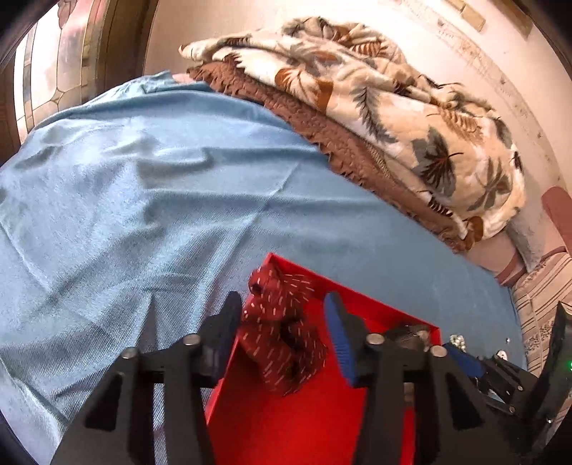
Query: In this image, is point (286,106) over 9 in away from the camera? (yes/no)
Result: yes
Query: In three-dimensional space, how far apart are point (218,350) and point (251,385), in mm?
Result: About 92 mm, straight-line.
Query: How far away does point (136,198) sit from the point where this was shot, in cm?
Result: 18.5 cm from the camera.
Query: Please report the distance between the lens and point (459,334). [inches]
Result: Around 10.5 in.
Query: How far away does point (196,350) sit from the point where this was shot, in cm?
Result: It's 7.1 cm away.
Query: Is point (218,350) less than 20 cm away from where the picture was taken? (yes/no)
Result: yes
